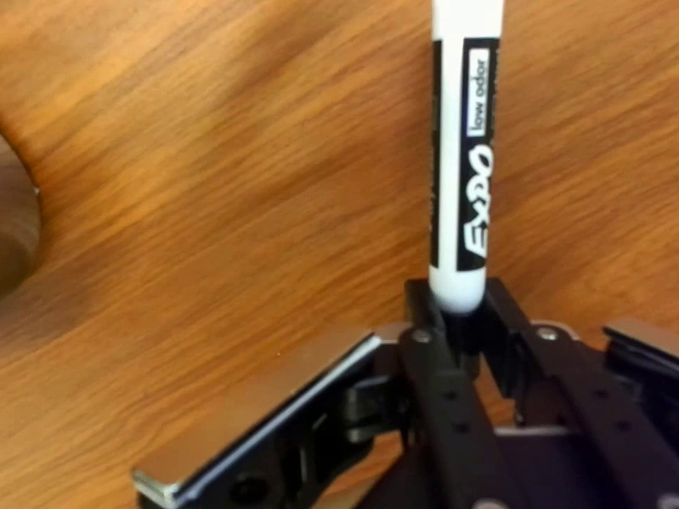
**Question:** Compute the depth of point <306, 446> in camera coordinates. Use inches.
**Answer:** Around 4.2 inches.

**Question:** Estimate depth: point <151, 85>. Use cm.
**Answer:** Around 18.9 centimetres.

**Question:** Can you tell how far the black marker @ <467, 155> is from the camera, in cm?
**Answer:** Around 13.2 centimetres.

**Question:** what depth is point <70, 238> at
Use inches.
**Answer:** Around 8.4 inches.

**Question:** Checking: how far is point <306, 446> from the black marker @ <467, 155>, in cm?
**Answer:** Around 8.0 centimetres.

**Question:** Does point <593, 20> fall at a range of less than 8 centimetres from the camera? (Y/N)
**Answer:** N.

